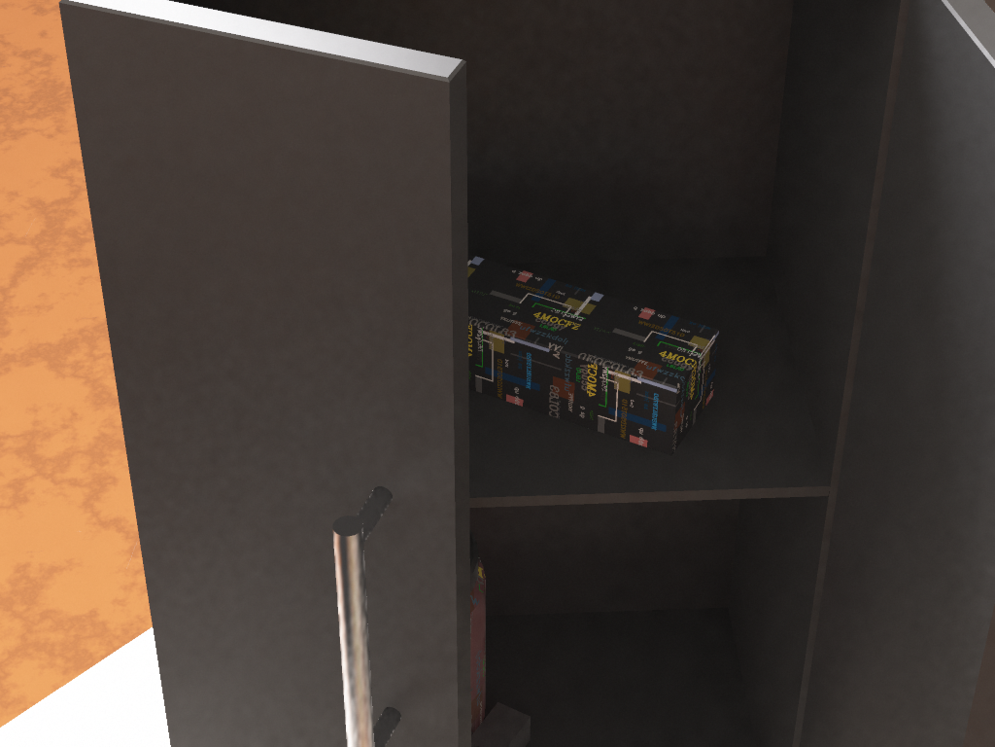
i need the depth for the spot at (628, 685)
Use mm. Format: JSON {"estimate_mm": 1055}
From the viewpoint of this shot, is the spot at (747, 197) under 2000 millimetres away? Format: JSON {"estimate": true}
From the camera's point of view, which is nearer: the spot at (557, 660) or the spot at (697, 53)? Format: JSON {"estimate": "spot at (697, 53)"}
